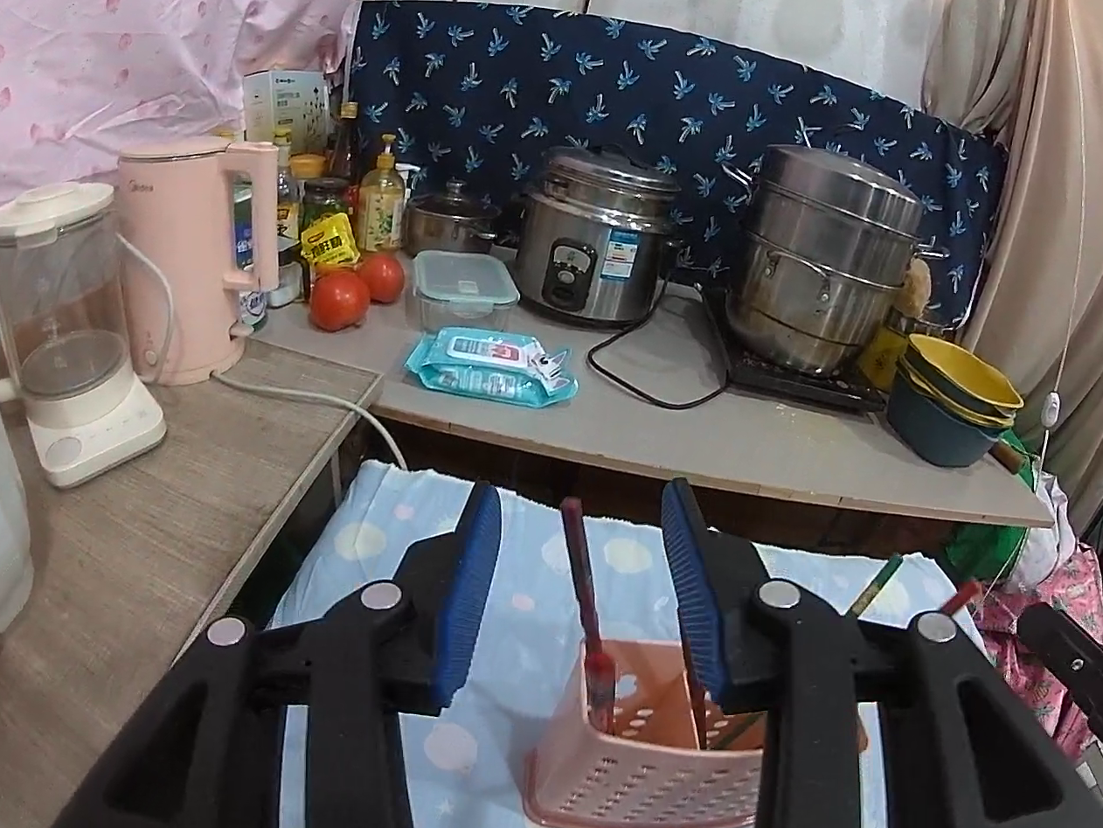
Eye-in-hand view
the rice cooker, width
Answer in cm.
Around 23.1 cm
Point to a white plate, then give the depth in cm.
Not found
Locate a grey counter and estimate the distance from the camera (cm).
(665, 432), 63.9 cm
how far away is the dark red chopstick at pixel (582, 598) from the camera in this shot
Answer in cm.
Around 21.6 cm
